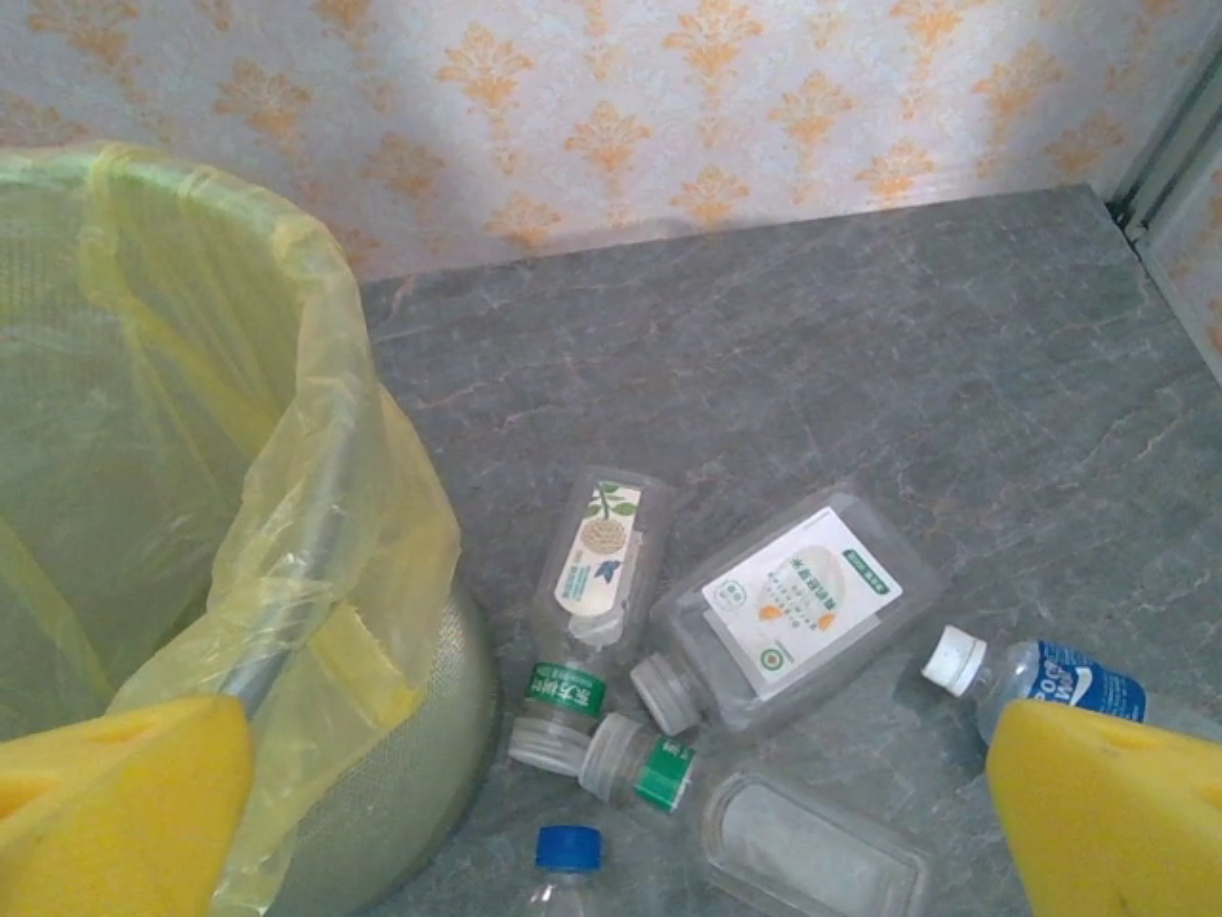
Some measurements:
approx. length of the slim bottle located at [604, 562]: 163 millimeters
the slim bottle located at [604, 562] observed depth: 399 millimeters
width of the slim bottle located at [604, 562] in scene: 60 millimeters
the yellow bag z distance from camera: 412 millimeters
